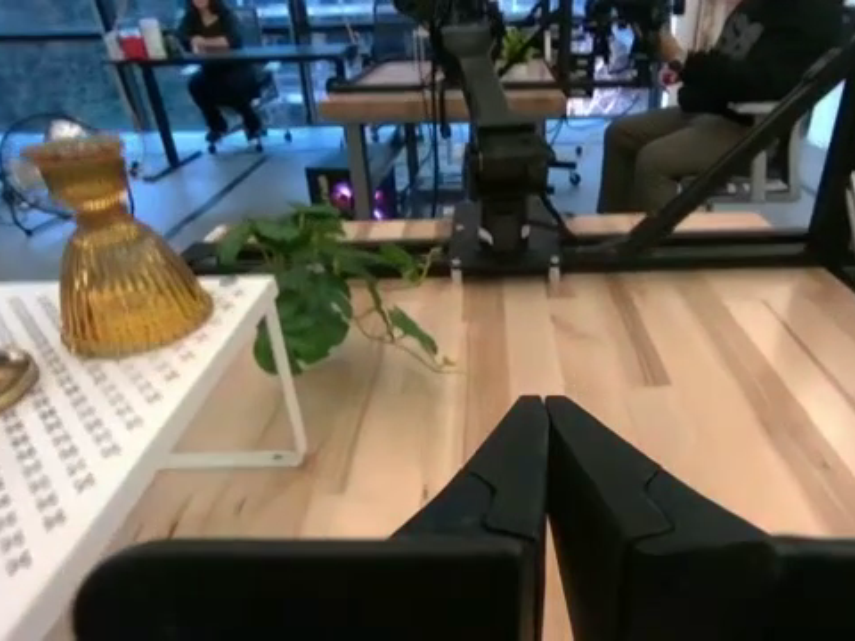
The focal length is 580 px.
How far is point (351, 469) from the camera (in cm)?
40.6
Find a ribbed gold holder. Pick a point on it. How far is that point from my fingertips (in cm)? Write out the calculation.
Where the fingertips would meet: at (547, 428), depth ≈ 11.0 cm
Ribbed gold holder: at (136, 301), depth ≈ 27.8 cm
Forward = object depth − fingertip depth = 27.8 − 11.0 = 16.8 cm
Right of the fingertips ≈ -18.3 cm
Down from the fingertips ≈ -3.1 cm
Total distance = √(forward² + right² + down²) = √(16.8² + (-18.3)² + (-3.1)²) = 25.0 cm
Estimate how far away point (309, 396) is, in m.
0.481
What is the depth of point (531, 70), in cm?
194.7
